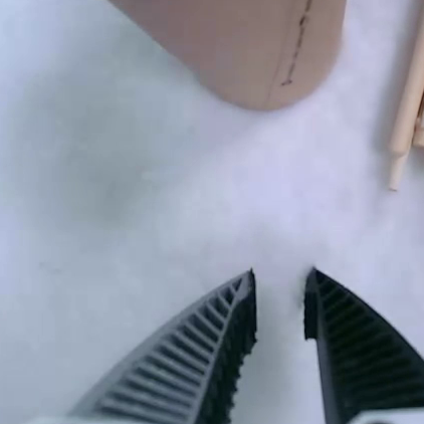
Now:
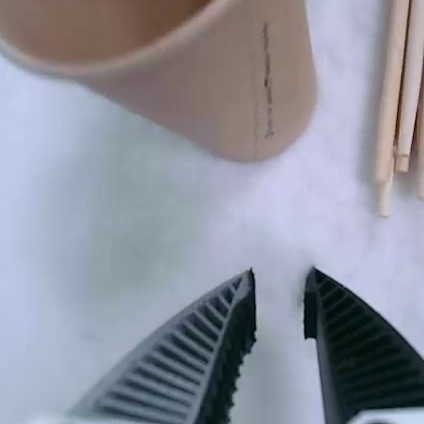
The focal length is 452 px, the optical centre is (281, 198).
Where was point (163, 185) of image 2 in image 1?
[155, 123]
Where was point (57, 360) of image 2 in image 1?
[12, 296]
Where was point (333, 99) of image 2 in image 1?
[355, 59]
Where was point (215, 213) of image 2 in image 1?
[210, 162]
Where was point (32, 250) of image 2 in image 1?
out of view
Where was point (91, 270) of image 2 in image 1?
[63, 205]
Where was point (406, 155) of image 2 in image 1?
out of view
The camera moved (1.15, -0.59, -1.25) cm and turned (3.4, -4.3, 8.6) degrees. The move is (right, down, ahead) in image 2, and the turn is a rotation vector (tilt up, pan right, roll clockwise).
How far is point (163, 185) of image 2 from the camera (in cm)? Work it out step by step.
In image 1: (155, 123)
Lens distortion: small
With the camera's turn undone = (155, 123) rotated by (-3.4, 4.3, -8.6) degrees = (184, 168)
Shift in x = 184 - 163 = 21 px
Pixels from centre = 184 - 281 = -97 px
Depth = (focal length * move right - pixels from centre * move ahead) / shift = (452 * 1.15 - (-97) * (-1.25)) / 21 = (519.8 - 121.25) / 21 = 398.55 / 21 = 19.0 cm
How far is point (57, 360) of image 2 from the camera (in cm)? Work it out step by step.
In image 1: (12, 296)
Lens distortion: small
With the camera's turn undone = (12, 296) rotated by (-3.4, 4.3, -8.6) degrees = (71, 356)
Shift in x = 71 - 57 = 14 px
Pixels from centre = 71 - 281 = -210 px
Depth = (focal length * move right - pixels from centre * move ahead) / shift = (452 * 1.15 - (-210) * (-1.25)) / 14 = (519.8 - 262.5) / 14 = 257.3 / 14 = 18.4 cm
